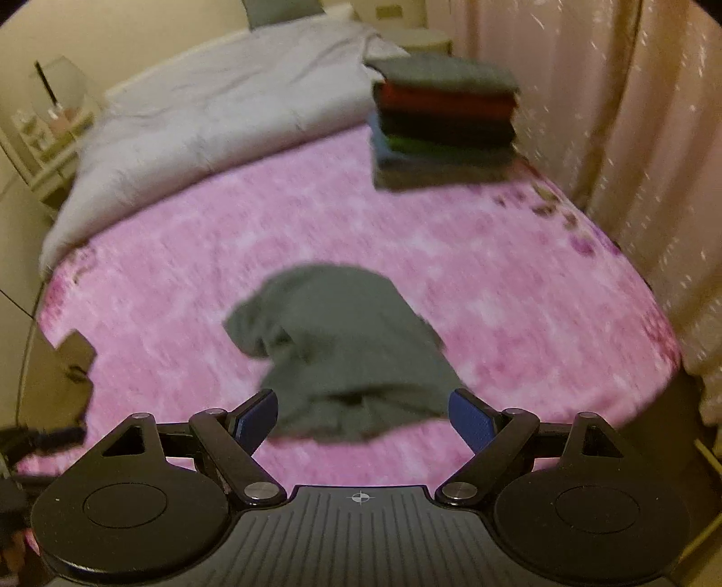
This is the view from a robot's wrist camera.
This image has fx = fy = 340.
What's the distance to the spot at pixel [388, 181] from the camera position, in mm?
685 millimetres, roughly.
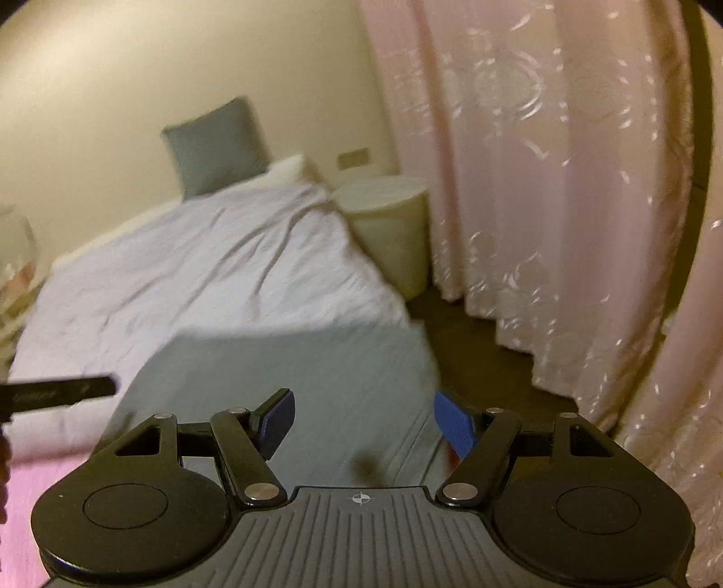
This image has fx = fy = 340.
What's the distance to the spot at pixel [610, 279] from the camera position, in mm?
663 millimetres, roughly.
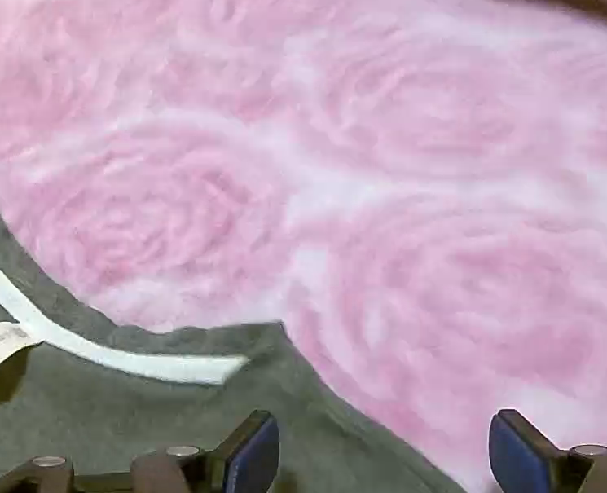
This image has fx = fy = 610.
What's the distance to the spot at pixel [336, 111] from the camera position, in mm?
293 millimetres, roughly.
